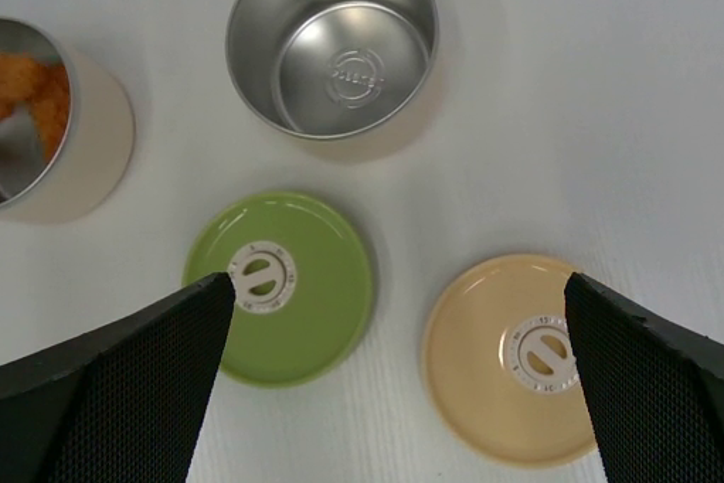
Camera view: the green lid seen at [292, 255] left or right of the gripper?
Left, no doubt.
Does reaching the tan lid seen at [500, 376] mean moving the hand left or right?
Looks like right.
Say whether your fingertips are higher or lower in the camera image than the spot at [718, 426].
The fingertips are higher in the camera image.
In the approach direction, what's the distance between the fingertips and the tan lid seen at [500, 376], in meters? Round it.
Estimated 0.05 m.
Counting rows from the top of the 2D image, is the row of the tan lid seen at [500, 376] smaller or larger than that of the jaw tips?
The row number is larger for the tan lid seen at [500, 376].
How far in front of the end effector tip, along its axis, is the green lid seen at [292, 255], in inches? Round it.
Approx. 4 in.
